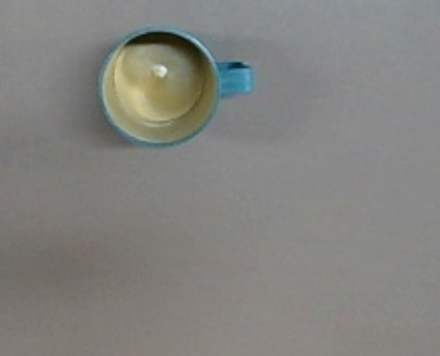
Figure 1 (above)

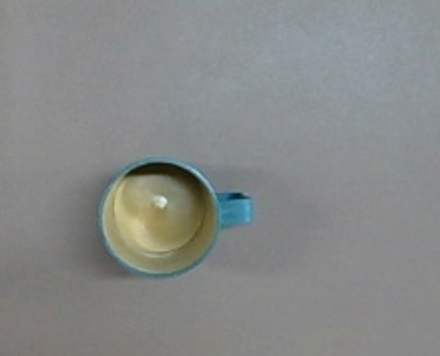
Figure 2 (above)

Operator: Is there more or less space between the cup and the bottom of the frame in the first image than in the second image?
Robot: More
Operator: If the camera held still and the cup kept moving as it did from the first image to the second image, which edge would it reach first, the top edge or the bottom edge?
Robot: The bottom edge
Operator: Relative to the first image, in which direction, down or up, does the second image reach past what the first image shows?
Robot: Up
